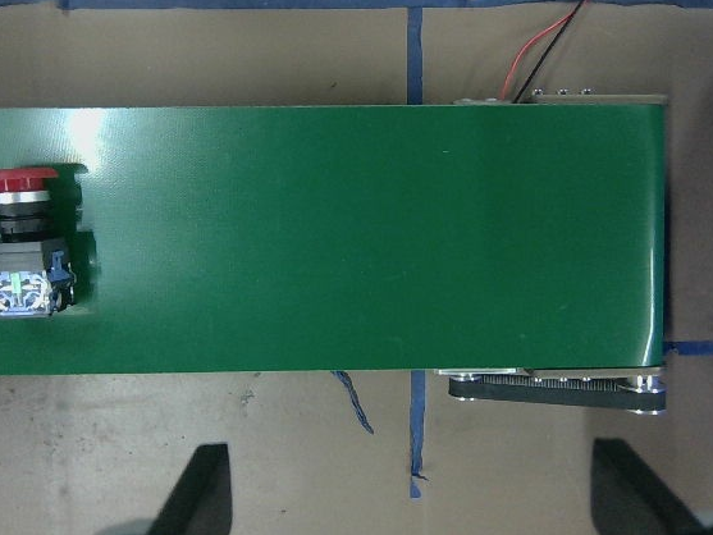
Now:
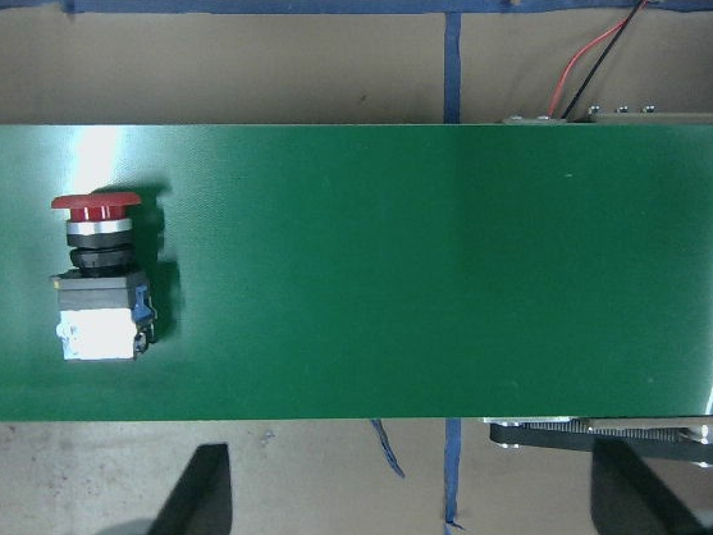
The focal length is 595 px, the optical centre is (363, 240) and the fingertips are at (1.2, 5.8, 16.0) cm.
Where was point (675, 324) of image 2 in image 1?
[611, 285]
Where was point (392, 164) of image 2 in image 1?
[351, 142]
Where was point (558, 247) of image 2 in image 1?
[504, 215]
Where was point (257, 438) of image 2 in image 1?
[238, 398]
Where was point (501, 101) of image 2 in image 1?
[459, 88]
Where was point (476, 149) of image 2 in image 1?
[427, 127]
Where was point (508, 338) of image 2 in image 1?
[458, 297]
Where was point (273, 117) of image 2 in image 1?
[249, 101]
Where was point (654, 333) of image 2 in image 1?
[593, 293]
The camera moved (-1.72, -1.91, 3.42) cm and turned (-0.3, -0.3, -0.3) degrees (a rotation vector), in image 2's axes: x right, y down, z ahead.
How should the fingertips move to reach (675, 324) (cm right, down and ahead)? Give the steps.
In image 1: (611, 285)
Lens distortion: small
With the camera's turn undone = (611, 285) rotated by (0.3, 0.3, 0.3) degrees = (614, 283)
Parallax in x = 614 − 675 = -61 px
Pixels from centre = 614 − 363 = 251 px
Depth = (focal length × move right − pixels from centre × move ahead) / parallax = (595 × (-1.72) − 251 × 3.42) / (-61) = (-1023.4 − 858.42) / (-61) = -1881.82 / (-61) = 30.8 cm
Right of the camera = (x − centre x) × depth / focal length = (675 − 363) × 30.8 / 595 = 16.2 cm
Down from the camera = (y − centre y) × depth / focal length = (324 − 240) × 30.8 / 595 = 4.3 cm
From the fingertips = (right, down, depth) − fingertips = (16.2, 4.3, 30.8) − (1.2, 5.8, 16.0) = (15.0, -1.5, 14.8) cm
Is that point where the fingertips would close? no
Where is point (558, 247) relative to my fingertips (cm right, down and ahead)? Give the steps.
In image 1: (504, 215)
Lens distortion: small
With the camera's turn undone = (504, 215) rotated by (0.3, 0.3, 0.3) degrees = (507, 213)
Parallax in x = 507 − 558 = -51 px
Pixels from centre = 507 − 363 = 144 px
Depth = (focal length × move right − pixels from centre × move ahead) / parallax = (595 × (-1.72) − 144 × 3.42) / (-51) = (-1023.4 − 492.48) / (-51) = -1515.88 / (-51) = 29.7 cm
Right of the camera = (x − centre x) × depth / focal length = (558 − 363) × 29.7 / 595 = 9.7 cm
Down from the camera = (y − centre y) × depth / focal length = (247 − 240) × 29.7 / 595 = 0.3 cm
From the fingertips = (right, down, depth) − fingertips = (9.7, 0.3, 29.7) − (1.2, 5.8, 16.0) = (8.5, -5.5, 13.7) cm
Is that point where the fingertips would close? no
